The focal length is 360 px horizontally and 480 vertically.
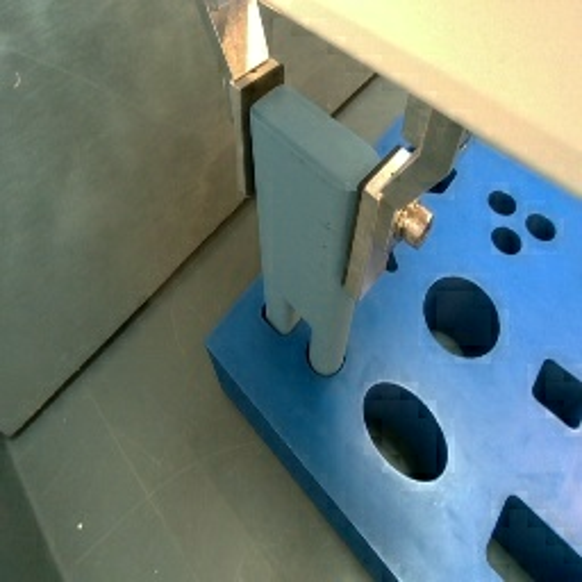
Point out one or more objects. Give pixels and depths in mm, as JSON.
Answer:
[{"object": "blue block", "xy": [433, 489], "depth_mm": 165}]

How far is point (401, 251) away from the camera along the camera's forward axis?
0.748 feet

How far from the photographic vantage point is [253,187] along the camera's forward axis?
0.498 ft

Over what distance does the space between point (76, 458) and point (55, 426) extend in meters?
0.026

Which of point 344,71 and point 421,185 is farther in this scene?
point 344,71

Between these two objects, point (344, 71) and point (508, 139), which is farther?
point (344, 71)

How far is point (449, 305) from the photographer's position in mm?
232

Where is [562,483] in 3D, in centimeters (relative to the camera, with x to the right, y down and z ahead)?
(12.9, 6.6, 16.4)

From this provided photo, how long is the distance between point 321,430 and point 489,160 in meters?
0.201

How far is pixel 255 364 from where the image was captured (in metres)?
0.194

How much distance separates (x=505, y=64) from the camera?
2.38 inches

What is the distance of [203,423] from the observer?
0.782ft

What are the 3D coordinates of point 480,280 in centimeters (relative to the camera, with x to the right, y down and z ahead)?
(12.0, -0.6, 21.6)

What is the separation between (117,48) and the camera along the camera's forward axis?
262 mm

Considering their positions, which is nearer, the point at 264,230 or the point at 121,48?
the point at 264,230

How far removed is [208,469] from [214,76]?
23.6 centimetres

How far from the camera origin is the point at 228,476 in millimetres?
222

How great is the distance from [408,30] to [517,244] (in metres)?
0.207
